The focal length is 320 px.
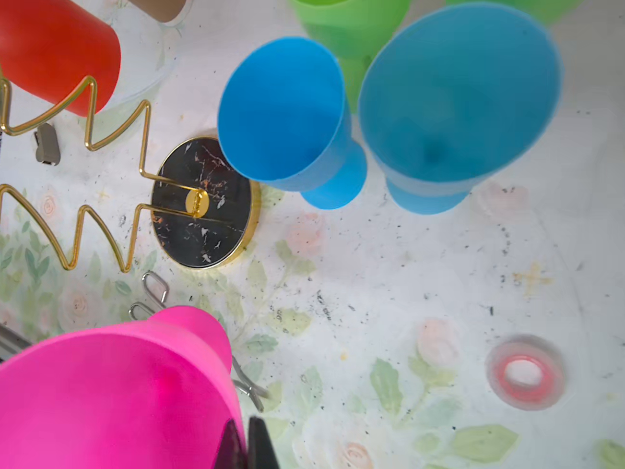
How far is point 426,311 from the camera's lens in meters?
0.33

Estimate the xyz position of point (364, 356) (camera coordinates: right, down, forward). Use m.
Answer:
(0.049, 0.119, 0.344)

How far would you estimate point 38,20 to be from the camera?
211 mm

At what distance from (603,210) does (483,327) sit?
0.396 feet

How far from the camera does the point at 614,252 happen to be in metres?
0.30

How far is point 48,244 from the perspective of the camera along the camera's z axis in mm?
482

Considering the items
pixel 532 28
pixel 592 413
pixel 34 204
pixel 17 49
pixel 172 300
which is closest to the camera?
pixel 532 28

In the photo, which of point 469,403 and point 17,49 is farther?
point 469,403

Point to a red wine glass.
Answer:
[32,32]

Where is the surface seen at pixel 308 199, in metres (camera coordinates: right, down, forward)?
(-0.008, -0.035, 0.365)

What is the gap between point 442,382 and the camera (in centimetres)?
32.5

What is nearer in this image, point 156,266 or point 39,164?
point 156,266

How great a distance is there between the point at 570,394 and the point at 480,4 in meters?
0.28

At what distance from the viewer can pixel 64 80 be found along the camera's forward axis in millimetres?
233

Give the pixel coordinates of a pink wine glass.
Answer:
(92, 421)

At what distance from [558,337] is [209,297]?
1.114ft

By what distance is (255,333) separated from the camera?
1.230ft

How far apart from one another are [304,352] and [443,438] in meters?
0.14

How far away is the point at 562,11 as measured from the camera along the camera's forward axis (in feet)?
0.69
